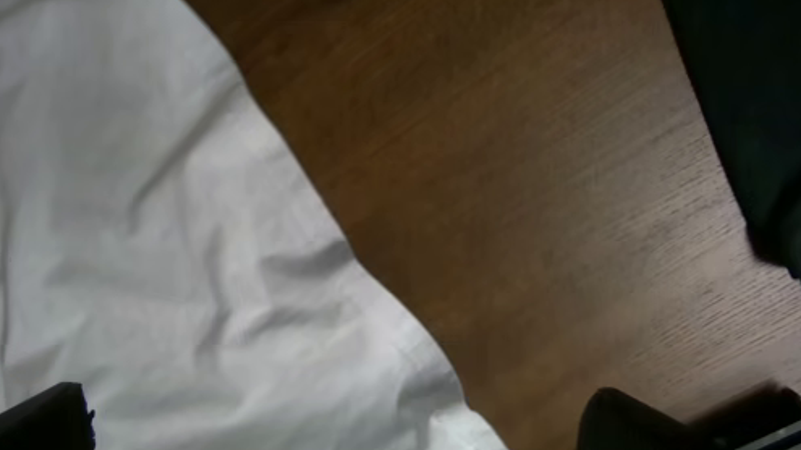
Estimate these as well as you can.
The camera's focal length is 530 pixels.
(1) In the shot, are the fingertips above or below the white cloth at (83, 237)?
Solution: Below
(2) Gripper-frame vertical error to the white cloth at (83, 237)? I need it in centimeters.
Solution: Down 7 cm
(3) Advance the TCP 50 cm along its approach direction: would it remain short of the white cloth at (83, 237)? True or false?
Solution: False
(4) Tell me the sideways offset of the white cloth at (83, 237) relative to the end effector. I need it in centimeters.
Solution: Left 15 cm
